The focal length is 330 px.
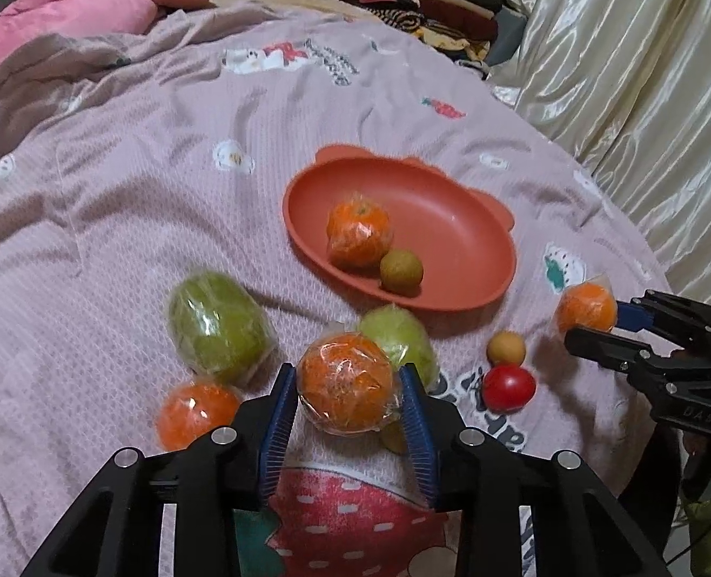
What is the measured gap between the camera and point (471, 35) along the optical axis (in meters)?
1.328

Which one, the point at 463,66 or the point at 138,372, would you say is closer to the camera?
the point at 138,372

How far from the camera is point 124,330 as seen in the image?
137mm

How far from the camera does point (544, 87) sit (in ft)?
3.604

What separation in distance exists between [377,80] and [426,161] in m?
0.209

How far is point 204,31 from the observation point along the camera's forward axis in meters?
0.376

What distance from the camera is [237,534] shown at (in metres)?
0.108

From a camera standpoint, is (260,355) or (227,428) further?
(260,355)

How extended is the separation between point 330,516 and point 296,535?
0.061 ft

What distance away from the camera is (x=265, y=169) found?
0.764ft

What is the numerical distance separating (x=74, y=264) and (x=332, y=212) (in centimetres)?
16.9

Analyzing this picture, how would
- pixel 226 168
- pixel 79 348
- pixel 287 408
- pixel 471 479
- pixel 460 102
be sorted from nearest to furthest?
pixel 471 479 < pixel 287 408 < pixel 79 348 < pixel 226 168 < pixel 460 102

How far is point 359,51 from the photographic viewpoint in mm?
494

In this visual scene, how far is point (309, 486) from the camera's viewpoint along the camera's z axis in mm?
130

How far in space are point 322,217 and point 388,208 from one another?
0.054 m

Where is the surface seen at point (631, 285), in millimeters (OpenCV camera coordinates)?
(333, -5, 299)

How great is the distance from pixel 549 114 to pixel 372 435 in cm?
155.1

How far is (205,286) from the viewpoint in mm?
137

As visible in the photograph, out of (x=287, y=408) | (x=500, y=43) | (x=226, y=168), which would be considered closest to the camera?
(x=287, y=408)

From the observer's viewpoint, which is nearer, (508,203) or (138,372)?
(138,372)

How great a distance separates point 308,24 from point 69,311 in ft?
2.457

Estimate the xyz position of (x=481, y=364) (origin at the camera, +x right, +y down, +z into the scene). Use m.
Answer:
(0.078, 0.046, 0.191)

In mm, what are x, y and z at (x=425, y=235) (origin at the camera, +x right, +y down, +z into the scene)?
(50, -38, 233)
